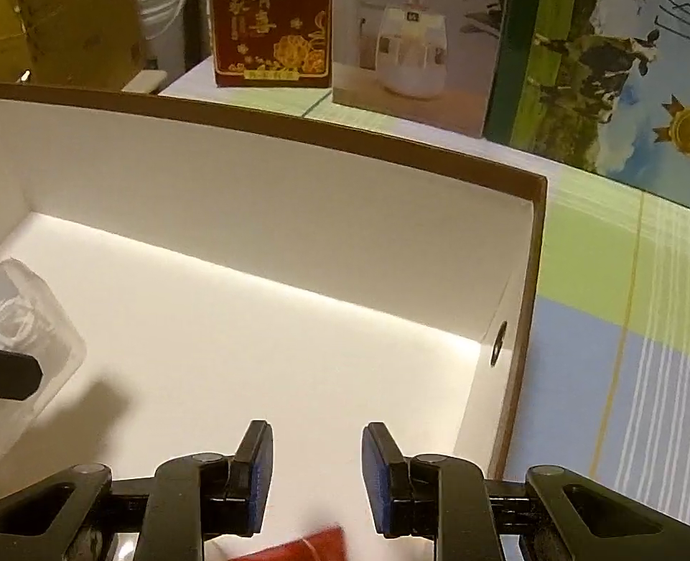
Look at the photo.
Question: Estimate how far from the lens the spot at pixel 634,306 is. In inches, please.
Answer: 12.5 inches

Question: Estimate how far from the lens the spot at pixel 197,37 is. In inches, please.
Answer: 57.5 inches

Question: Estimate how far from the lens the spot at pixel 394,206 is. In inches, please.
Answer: 9.6 inches

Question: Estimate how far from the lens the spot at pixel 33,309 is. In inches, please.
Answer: 7.6 inches

